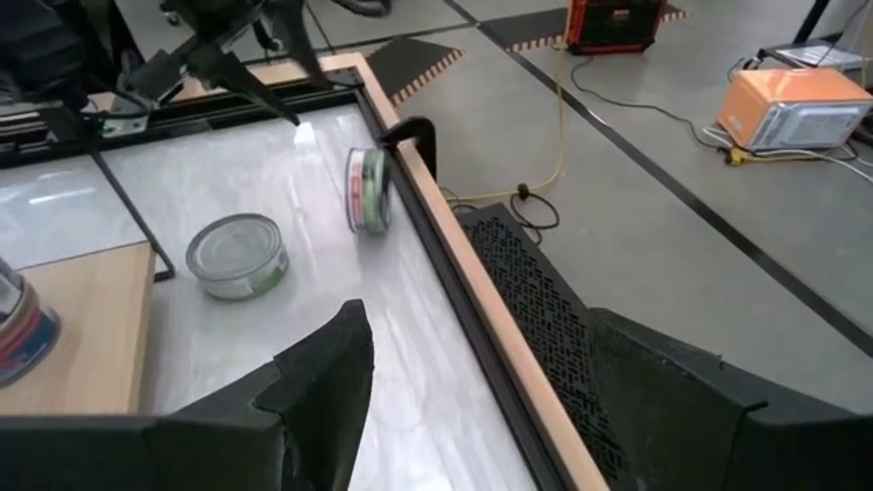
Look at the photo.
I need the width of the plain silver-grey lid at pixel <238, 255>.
3.3 in
